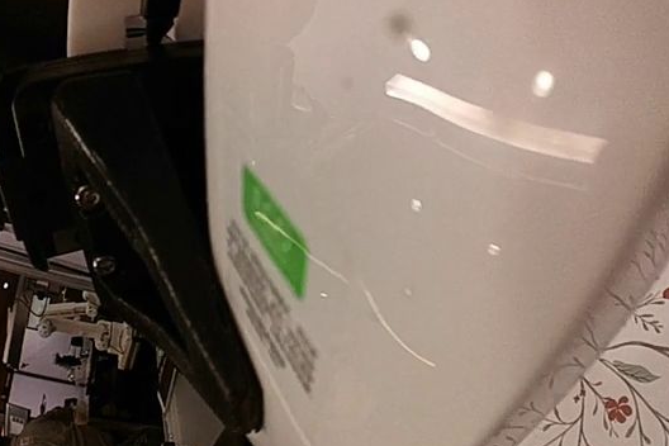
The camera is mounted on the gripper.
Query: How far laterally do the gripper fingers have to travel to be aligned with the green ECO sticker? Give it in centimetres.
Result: left 0.5
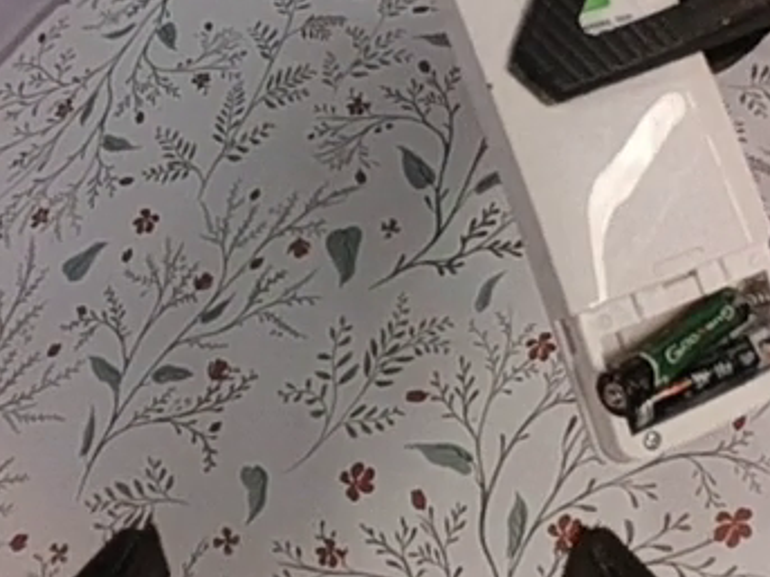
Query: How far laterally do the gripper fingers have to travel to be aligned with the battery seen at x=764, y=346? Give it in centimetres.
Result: right 8.8
